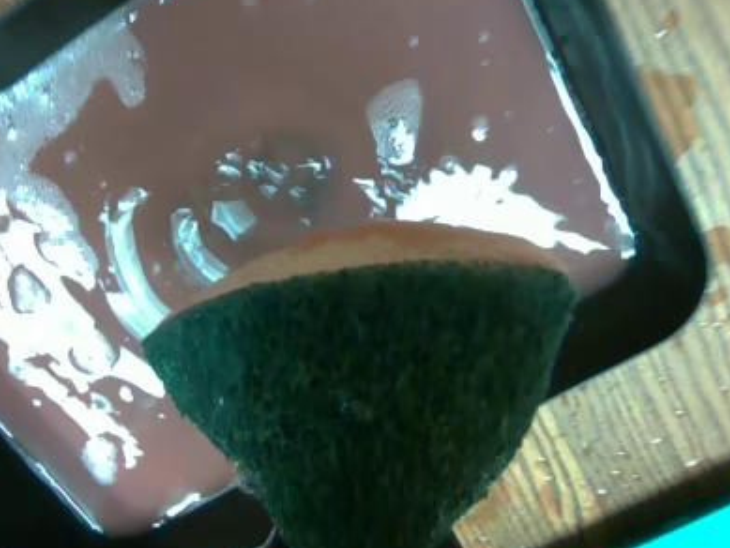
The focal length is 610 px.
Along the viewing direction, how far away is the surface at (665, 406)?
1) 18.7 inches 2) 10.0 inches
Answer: 2
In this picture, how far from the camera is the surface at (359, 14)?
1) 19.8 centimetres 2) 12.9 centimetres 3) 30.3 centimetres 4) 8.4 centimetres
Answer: 1
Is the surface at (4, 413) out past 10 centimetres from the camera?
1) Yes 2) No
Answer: 1
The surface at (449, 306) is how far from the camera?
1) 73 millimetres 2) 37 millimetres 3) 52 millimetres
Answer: 1
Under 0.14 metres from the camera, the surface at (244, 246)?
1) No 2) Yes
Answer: 1
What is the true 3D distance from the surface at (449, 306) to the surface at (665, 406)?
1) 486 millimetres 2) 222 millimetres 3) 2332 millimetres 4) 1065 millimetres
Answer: 2
